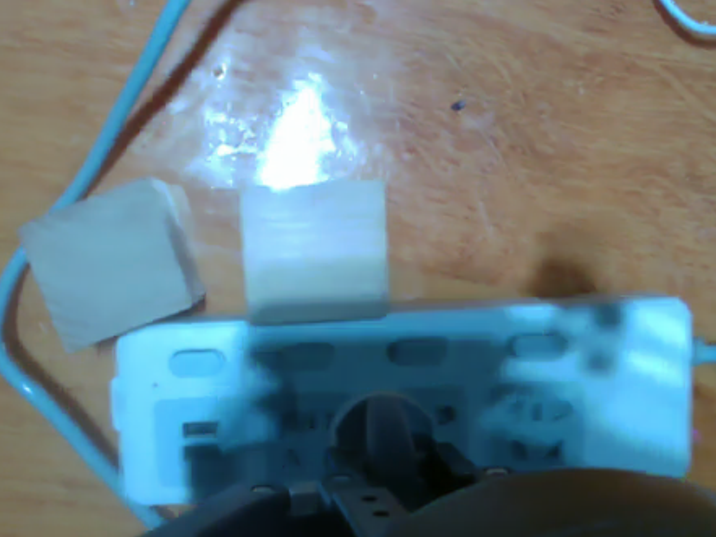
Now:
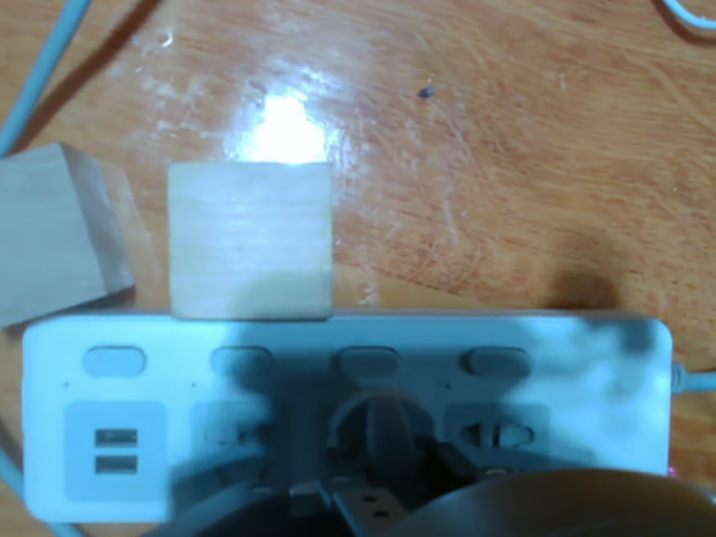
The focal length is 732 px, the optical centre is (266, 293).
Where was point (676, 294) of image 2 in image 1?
[692, 275]
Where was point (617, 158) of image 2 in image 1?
[634, 154]
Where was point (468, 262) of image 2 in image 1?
[503, 255]
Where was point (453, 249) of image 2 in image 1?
[489, 244]
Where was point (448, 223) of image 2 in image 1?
[483, 221]
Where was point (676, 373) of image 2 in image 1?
[694, 348]
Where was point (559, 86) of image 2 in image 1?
[577, 93]
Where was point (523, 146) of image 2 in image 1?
[548, 149]
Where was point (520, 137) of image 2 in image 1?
[544, 140]
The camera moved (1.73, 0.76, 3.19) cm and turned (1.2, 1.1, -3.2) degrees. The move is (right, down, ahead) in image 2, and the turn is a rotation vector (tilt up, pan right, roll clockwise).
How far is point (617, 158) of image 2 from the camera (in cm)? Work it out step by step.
In image 1: (634, 154)
Lens distortion: small
Corrected for the turn = (634, 154) rotated by (-1.2, -1.1, 3.2) degrees = (622, 191)
Parallax in y = 191 - 158 = 33 px
Pixels from centre = 191 - 293 = -102 px
Depth = (focal length * move down - pixels from centre * move ahead) / parallax = (732 * 0.76 - (-102) * 3.19) / 33 = (556.32 - (-325.38)) / 33 = 881.7 / 33 = 26.7 cm
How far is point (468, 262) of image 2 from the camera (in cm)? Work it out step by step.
In image 1: (503, 255)
Lens distortion: small
Corrected for the turn = (503, 255) rotated by (-1.2, -1.1, 3.2) degrees = (489, 283)
Parallax in x = 489 - 468 = 21 px
Pixels from centre = 489 - 266 = 223 px
Depth = (focal length * move right - pixels from centre * move ahead) / parallax = (732 * 1.73 - 223 * 3.19) / 21 = (1266.36 - 711.37) / 21 = 554.99 / 21 = 26.4 cm
